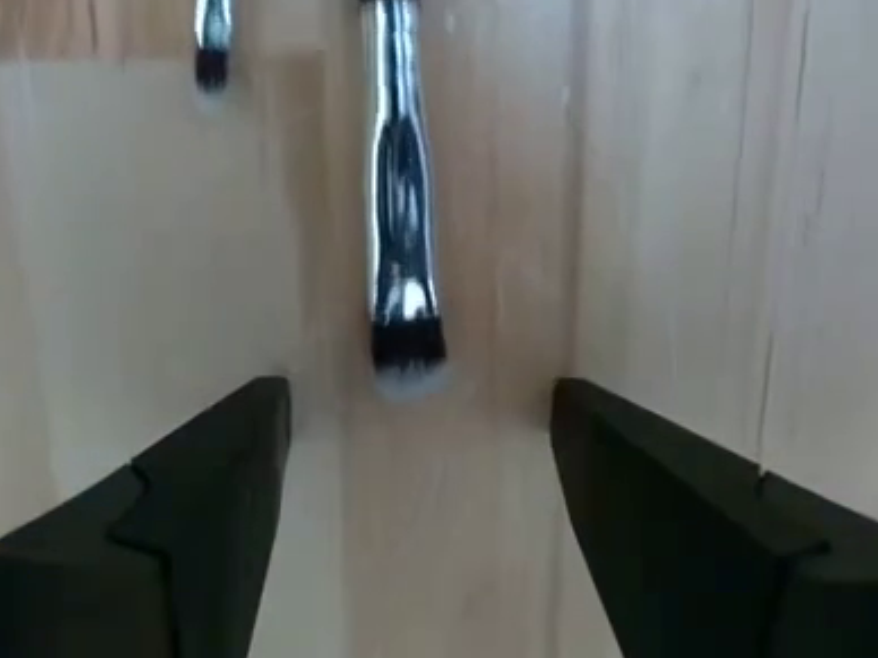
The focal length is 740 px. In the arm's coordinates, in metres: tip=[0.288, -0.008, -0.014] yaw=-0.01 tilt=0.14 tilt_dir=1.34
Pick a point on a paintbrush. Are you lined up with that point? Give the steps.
Paintbrush: at (390, 139)
Going straight down, the gripper lands at: (424, 401)
Error right in the picture: about -0.006 m
Error up in the picture: about 0.039 m
Picture right, in the arm's axes = (cos(yaw), sin(yaw)) = (cos(-0.01), sin(-0.01)) = (1.000, -0.010)
Picture up, in the arm's axes = (-sin(yaw), cos(yaw)) = (0.010, 1.000)
Move = error right * picture right + error up * picture up = -0.006 * (1.000, -0.010) + 0.039 * (0.010, 1.000) = (-0.006, 0.039) m
Target = tip + move = (0.288, -0.008) + (-0.006, 0.039) = (0.282, 0.031) m
Distance to move = sqrt((-0.006)^2 + 0.039^2) = 0.039 m
Lined up (within 0.02 m)? 0.039 >= 0.02, so no
